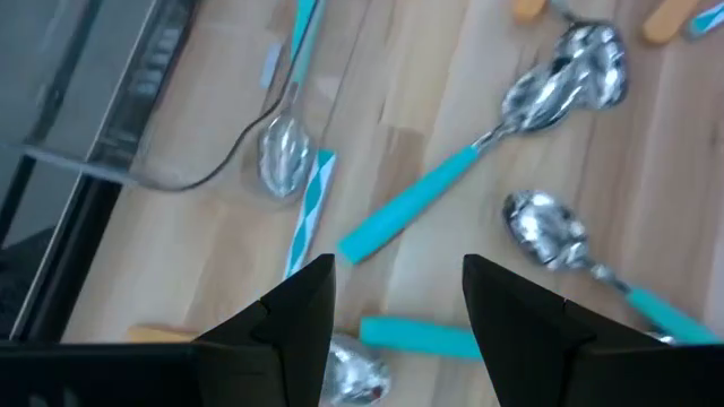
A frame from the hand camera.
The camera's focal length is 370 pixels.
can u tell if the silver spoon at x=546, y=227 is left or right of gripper From what I can see, right.
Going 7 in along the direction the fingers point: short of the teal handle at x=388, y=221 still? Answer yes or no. no
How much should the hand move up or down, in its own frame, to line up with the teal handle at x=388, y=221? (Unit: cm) For the arm to point straight at the teal handle at x=388, y=221, its up/down shift in the gripper's own frame is 3.4 cm down.
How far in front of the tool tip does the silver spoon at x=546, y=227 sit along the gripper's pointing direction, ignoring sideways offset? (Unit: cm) 9.9 cm forward.
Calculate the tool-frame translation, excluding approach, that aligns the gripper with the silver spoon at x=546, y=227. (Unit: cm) Move the gripper 9.5 cm right and 2.8 cm down.
